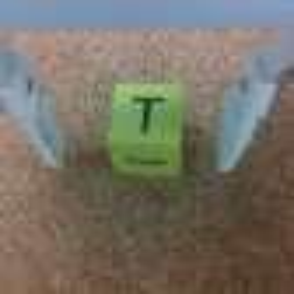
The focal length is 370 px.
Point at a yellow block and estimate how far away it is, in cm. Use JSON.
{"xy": [148, 134], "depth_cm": 16.6}
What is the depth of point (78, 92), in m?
0.223
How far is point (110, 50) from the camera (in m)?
0.239
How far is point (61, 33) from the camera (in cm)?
24.8
